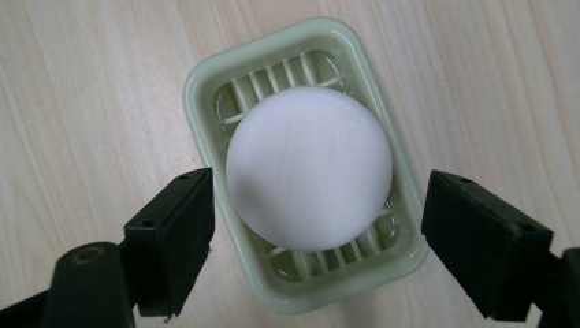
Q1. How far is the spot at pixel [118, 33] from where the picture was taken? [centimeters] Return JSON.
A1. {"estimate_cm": 16.6}

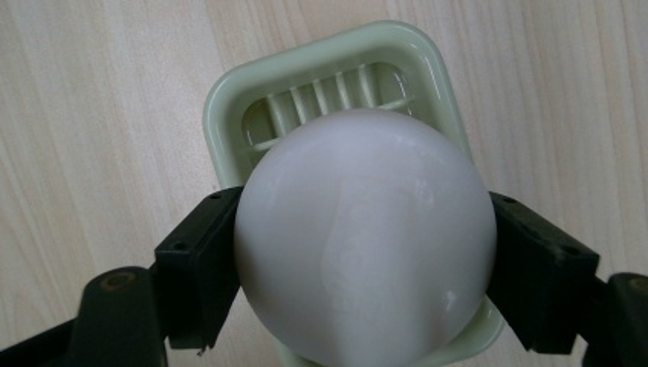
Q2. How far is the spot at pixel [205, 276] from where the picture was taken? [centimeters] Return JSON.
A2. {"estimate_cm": 6.8}

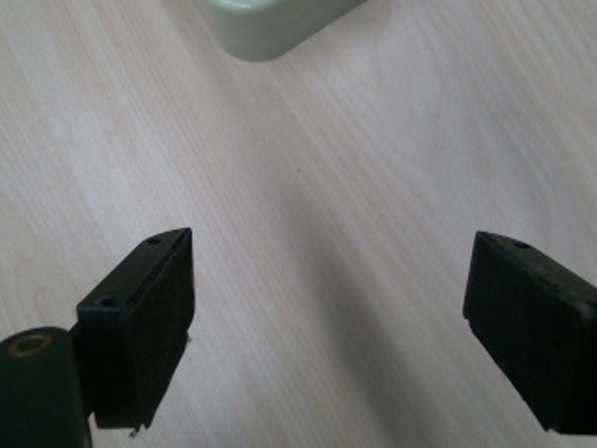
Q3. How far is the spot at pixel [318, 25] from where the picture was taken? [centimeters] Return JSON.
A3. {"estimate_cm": 16.2}

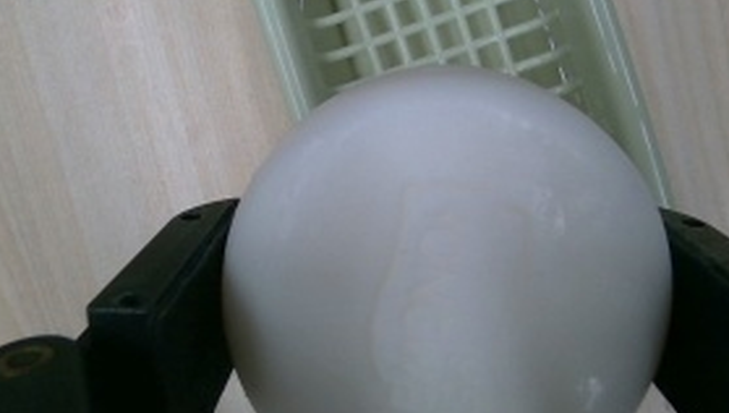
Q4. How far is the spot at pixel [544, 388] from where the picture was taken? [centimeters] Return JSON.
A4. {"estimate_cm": 7.1}

